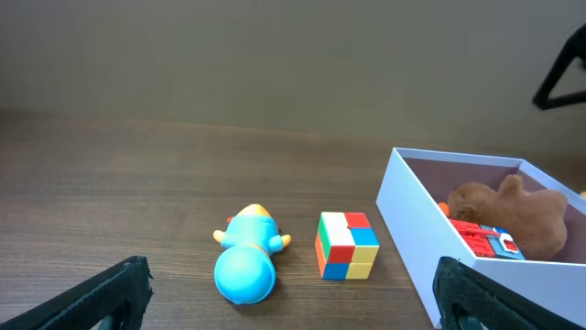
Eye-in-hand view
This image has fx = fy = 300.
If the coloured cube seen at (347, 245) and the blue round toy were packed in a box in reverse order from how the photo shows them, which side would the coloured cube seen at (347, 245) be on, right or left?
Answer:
left
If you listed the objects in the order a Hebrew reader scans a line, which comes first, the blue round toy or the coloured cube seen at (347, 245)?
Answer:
the coloured cube
